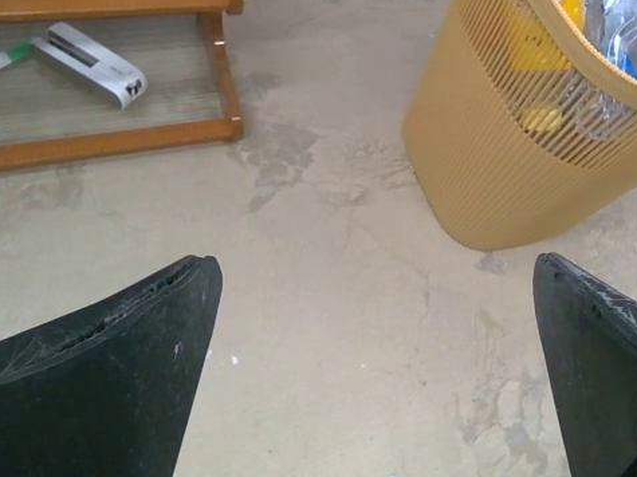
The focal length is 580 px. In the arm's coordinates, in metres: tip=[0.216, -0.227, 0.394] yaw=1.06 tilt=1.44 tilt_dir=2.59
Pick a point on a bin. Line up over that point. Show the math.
Bin: pixel (483, 153)
Spot straight below the gripper: (248, 459)
Error right in the picture: about 0.153 m
Error up in the picture: about 0.228 m
Picture right, in the arm's axes = (cos(yaw), sin(yaw)) = (cos(1.06), sin(1.06)) = (0.489, 0.872)
Picture up, in the arm's axes = (-sin(yaw), cos(yaw)) = (-0.872, 0.489)
Move = error right * picture right + error up * picture up = 0.153 * (0.489, 0.872) + 0.228 * (-0.872, 0.489) = (-0.124, 0.245) m
Target = tip + move = (0.216, -0.227) + (-0.124, 0.245) = (0.092, 0.018) m
Length of the move = sqrt((-0.124)^2 + 0.245^2) = 0.275 m
Already lined up (within 0.02 m)? 0.275 >= 0.02, so no
